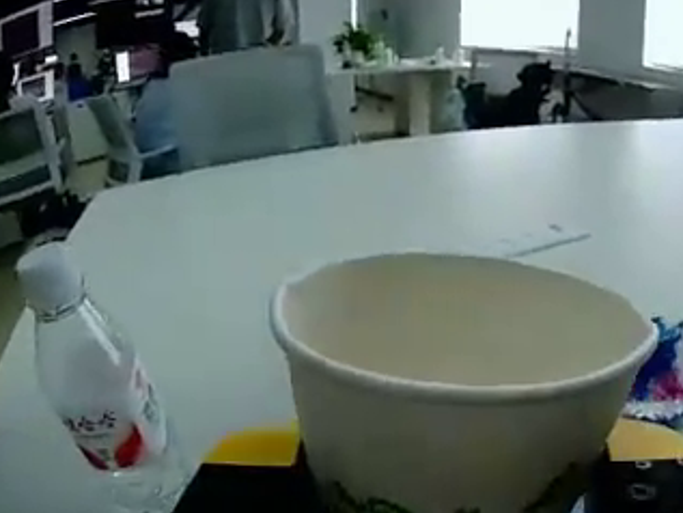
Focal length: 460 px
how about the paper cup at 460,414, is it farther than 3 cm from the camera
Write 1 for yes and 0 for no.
1
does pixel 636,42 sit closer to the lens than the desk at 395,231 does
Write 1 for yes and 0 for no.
0
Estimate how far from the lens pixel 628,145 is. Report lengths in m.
0.913
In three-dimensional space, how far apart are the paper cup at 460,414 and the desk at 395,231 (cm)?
53.5
